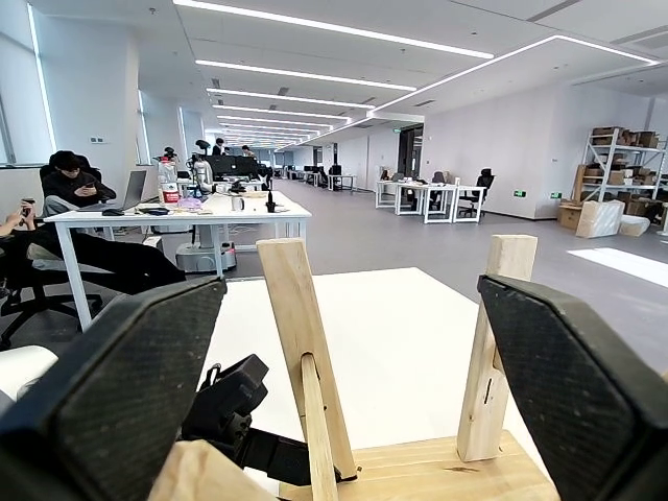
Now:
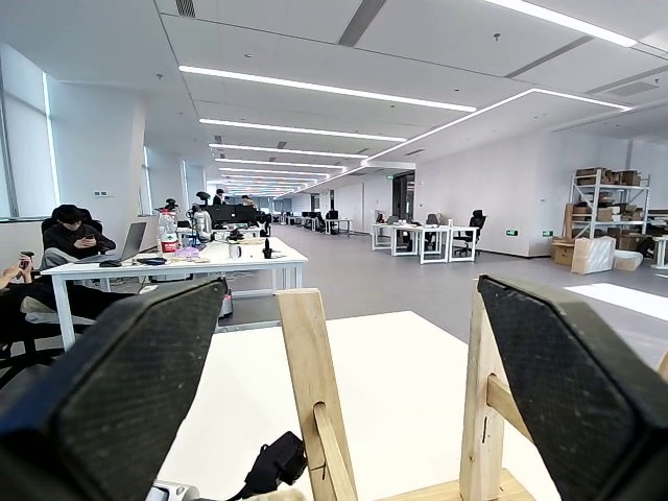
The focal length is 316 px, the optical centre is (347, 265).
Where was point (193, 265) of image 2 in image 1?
[196, 216]
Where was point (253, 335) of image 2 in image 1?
[259, 285]
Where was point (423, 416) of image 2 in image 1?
[426, 363]
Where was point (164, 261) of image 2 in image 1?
[166, 211]
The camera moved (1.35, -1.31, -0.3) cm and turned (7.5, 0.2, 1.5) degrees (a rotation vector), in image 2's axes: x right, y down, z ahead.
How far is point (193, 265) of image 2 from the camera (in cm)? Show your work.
In image 1: (196, 216)
Lens distortion: small
Corrected for the turn = (196, 216) rotated by (-7.5, -0.2, -1.5) degrees = (196, 262)
Shift in x = 196 - 193 = 3 px, too small to triangulate
Estimated depth ≈ 164.8 cm
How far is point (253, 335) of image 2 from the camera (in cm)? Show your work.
In image 1: (259, 285)
Lens distortion: small
Corrected for the turn = (259, 285) rotated by (-7.5, -0.2, -1.5) degrees = (257, 330)
Shift in y = 330 - 335 = -5 px, too small to triangulate
Estimated depth ≈ 80.8 cm
